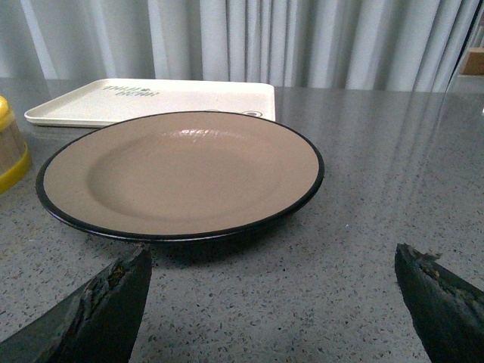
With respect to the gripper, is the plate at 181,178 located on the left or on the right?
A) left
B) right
A) left
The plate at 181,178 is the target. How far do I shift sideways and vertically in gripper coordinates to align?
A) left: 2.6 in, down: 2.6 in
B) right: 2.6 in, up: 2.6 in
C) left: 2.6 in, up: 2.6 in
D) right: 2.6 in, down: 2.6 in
A) left: 2.6 in, down: 2.6 in
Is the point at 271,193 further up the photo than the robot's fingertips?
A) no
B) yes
B) yes
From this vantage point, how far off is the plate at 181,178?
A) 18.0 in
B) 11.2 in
B) 11.2 in
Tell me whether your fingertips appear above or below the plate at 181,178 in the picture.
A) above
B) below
B) below
